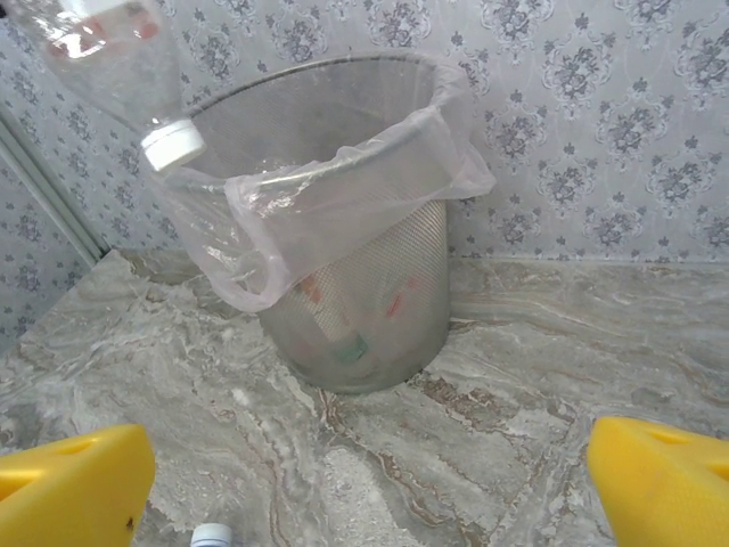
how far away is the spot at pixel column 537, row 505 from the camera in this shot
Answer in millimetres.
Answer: around 366 millimetres
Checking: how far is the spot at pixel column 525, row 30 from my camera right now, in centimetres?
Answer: around 43.0 centimetres
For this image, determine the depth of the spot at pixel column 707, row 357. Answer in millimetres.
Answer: around 431 millimetres
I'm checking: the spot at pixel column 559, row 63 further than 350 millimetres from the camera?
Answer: yes
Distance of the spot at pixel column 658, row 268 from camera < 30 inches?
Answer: yes
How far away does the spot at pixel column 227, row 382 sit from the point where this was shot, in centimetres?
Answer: around 53.5 centimetres
